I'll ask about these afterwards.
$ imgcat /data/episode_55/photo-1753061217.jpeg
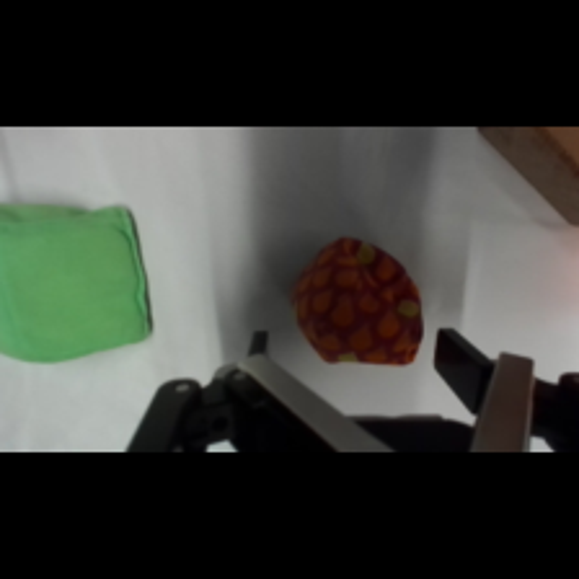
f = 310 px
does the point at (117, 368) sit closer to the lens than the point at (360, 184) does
No.
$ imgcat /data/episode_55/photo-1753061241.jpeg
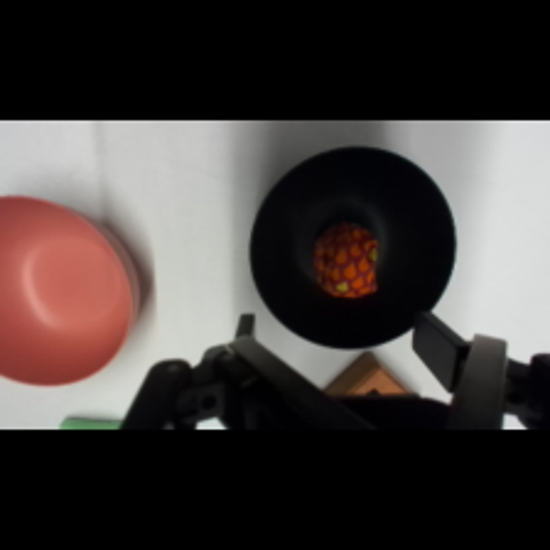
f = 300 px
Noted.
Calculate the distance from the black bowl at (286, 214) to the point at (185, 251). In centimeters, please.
Approximately 11.5 cm.
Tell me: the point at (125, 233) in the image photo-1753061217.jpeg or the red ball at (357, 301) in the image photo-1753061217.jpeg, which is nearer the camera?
The red ball at (357, 301) in the image photo-1753061217.jpeg.
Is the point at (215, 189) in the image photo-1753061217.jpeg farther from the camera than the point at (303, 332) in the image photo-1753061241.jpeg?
No.
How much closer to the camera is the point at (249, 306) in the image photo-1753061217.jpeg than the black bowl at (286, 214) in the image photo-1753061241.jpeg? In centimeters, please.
9.4 cm.
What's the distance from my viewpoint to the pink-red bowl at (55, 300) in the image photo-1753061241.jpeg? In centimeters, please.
Approximately 32.3 cm.
